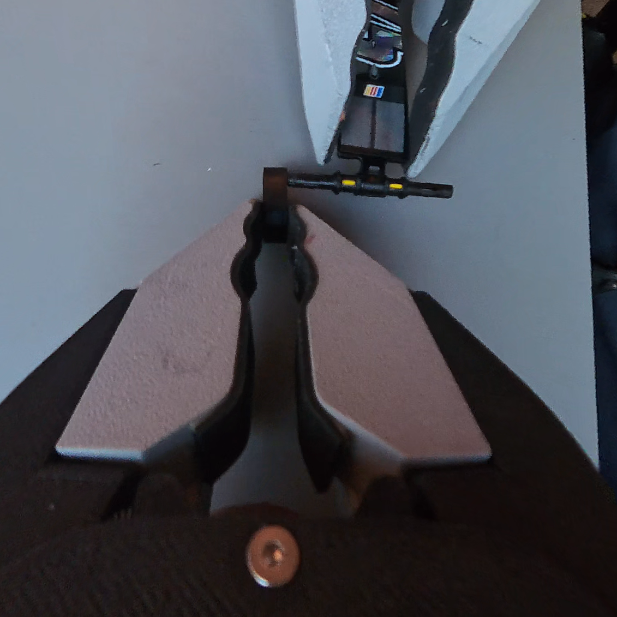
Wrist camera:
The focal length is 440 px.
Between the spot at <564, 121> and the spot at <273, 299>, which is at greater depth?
The spot at <564, 121>
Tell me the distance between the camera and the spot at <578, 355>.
~7.4 in
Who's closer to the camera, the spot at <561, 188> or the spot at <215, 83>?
The spot at <215, 83>
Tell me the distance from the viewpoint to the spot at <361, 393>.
~3.0 in
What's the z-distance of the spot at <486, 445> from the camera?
~2.8 in
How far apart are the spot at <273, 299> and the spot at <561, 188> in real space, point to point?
~5.6 in
